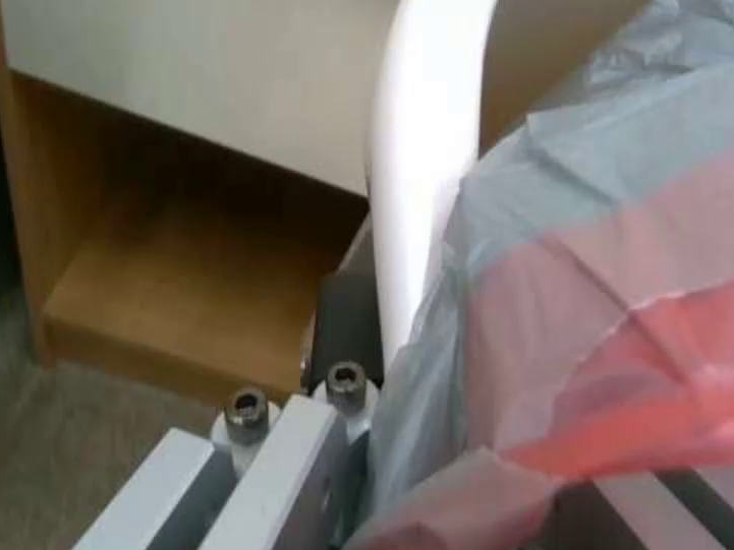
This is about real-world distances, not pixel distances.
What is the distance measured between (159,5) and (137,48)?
32 millimetres

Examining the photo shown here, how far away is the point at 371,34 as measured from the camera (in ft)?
1.050

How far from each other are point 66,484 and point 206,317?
0.178 meters

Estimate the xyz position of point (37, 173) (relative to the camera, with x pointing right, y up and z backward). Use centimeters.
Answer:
(-28.9, 6.7, -42.0)

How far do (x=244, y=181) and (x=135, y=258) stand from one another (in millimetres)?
182

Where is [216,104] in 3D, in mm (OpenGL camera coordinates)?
(-110, 94, -355)

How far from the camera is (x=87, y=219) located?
1.773 feet

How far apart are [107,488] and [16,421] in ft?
0.349

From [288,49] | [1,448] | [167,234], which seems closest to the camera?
[288,49]

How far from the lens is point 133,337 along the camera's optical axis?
508 millimetres

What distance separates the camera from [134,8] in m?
0.323

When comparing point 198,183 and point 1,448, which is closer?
point 1,448

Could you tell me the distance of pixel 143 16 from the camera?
0.325 meters

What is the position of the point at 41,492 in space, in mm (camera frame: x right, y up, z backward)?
(-309, -155, -461)

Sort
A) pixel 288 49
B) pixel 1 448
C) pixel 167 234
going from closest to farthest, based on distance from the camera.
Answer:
pixel 288 49, pixel 1 448, pixel 167 234

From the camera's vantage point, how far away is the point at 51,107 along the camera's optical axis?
417 millimetres

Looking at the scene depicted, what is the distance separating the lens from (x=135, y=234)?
57.7 centimetres

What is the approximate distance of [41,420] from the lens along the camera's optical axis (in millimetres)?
493

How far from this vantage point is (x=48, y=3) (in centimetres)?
32.5

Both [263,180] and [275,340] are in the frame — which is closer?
[275,340]

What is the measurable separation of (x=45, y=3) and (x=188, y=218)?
305mm

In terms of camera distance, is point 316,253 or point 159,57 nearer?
point 159,57

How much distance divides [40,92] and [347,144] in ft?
0.862
